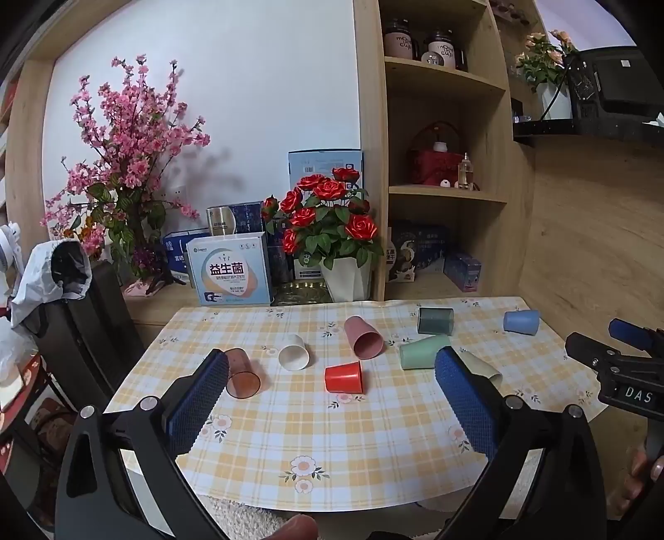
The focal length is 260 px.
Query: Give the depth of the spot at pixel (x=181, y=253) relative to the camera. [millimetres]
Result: That's 982 millimetres.
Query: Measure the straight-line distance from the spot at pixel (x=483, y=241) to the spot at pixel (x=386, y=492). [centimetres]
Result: About 85.0 centimetres, straight-line.
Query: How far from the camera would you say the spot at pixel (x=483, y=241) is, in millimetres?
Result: Depth: 814 millimetres.
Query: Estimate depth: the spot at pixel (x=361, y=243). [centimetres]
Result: Maybe 66.3 centimetres.
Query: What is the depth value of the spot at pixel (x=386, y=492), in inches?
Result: It's 10.6 inches away.
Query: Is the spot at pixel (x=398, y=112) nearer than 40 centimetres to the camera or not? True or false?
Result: false
